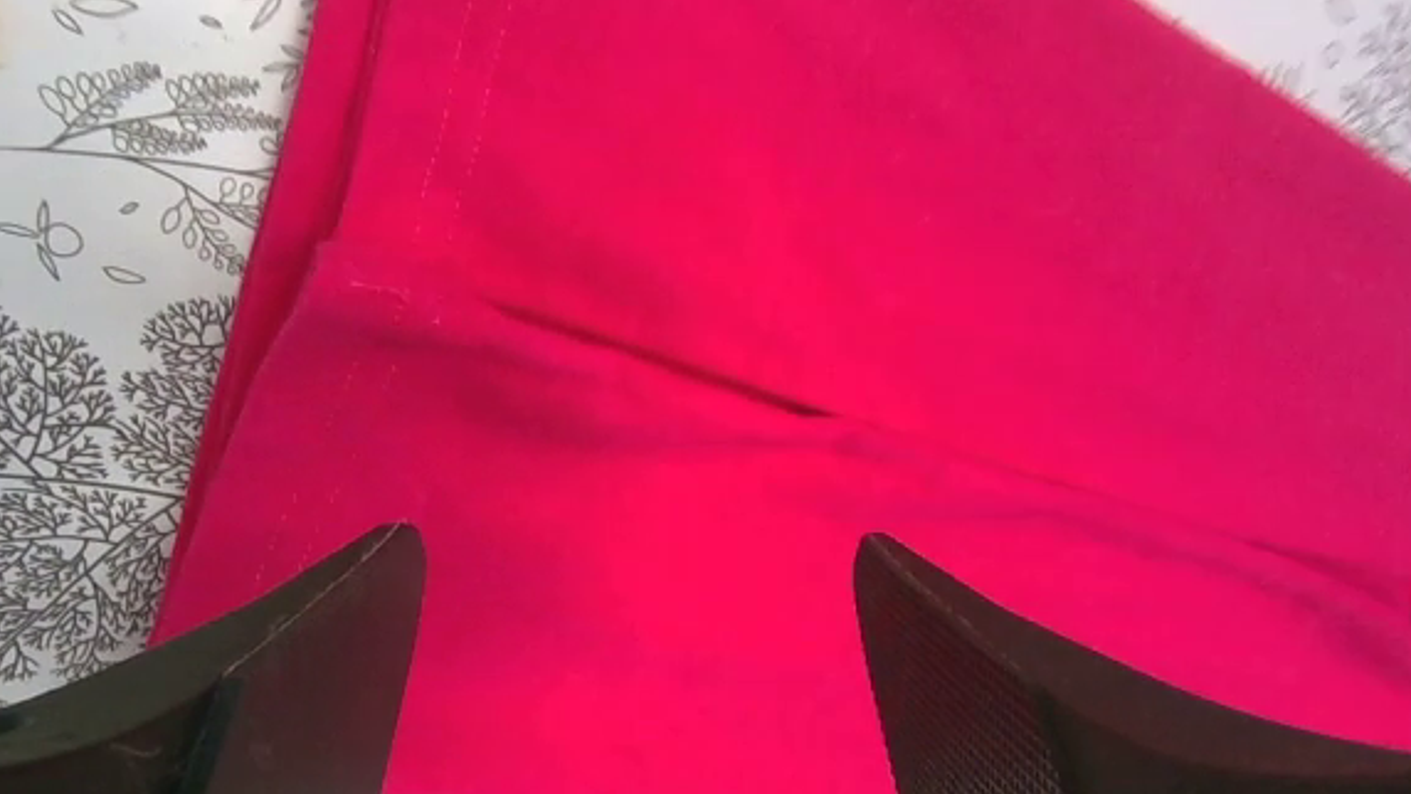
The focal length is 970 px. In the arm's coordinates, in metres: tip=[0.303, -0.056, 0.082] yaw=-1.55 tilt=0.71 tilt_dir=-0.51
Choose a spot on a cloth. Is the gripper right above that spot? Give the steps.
Cloth: pixel (622, 302)
Spot straight below the gripper: (520, 446)
Gap right in the image ≈ 0.023 m
Gap up in the image ≈ 0.029 m
Image right, in the arm's axes = (cos(yaw), sin(yaw)) = (cos(-1.55), sin(-1.55)) = (0.021, -1.000)
Image up, in the arm's axes = (-sin(yaw), cos(yaw)) = (1.000, 0.021)
Move = gap right × image right + gap up × image up = 0.023 × (0.021, -1.000) + 0.029 × (1.000, 0.021) = (0.029, -0.022) m
New position = tip + move = (0.303, -0.056) + (0.029, -0.022) = (0.332, -0.078) m
Length of the move = √(0.029² + (-0.022)²) = 0.036 m
Lined up (within 0.02 m)? 0.036 ≥ 0.02, so no
